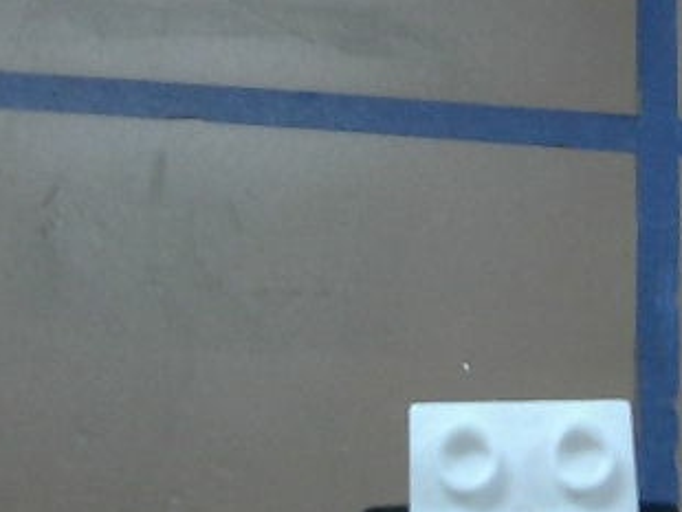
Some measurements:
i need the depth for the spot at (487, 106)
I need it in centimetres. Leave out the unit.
24.6
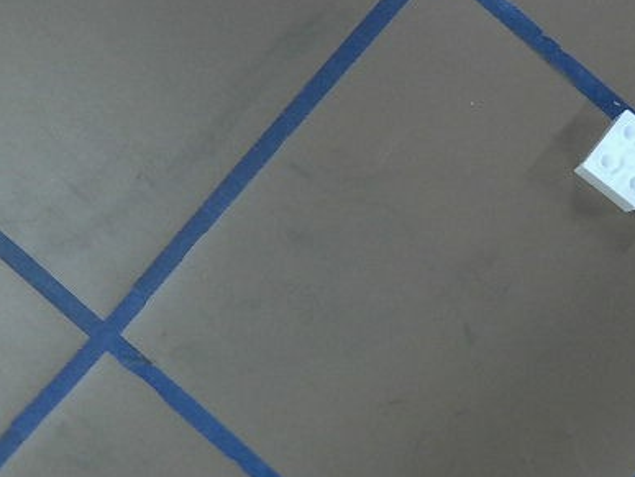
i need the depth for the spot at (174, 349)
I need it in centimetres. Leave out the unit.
36.8
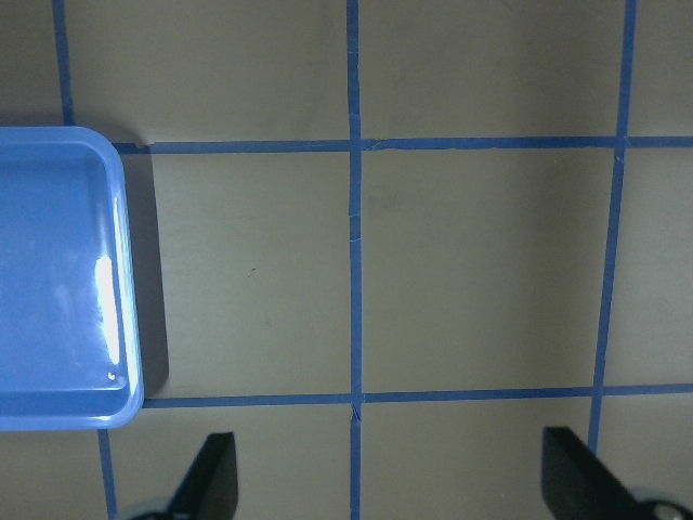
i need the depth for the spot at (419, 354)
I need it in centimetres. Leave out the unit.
48.2
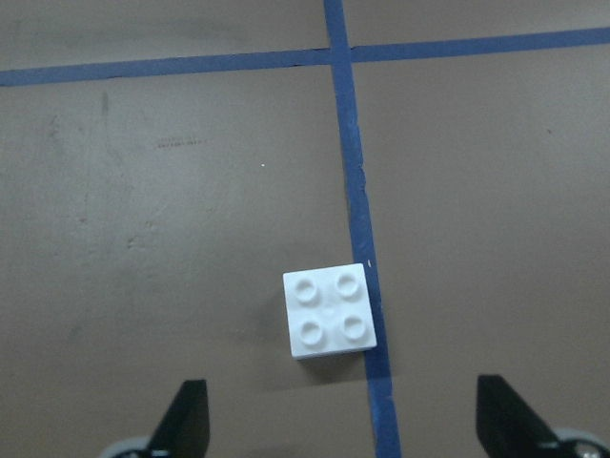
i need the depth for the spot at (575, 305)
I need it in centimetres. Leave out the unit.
18.6
